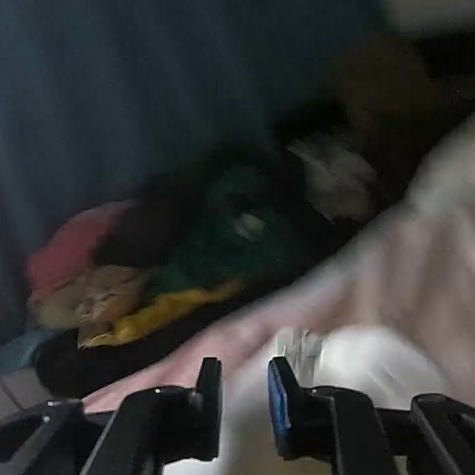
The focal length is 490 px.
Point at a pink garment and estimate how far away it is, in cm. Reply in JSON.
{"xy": [66, 256], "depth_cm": 127.1}
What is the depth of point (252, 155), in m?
1.297
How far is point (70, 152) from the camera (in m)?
1.361
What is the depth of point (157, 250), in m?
1.173
